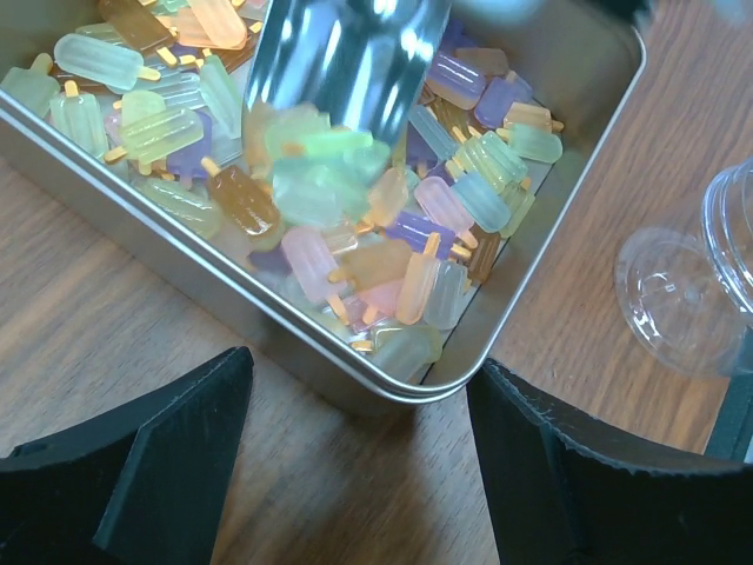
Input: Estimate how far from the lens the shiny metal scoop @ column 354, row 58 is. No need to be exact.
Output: 18 centimeters
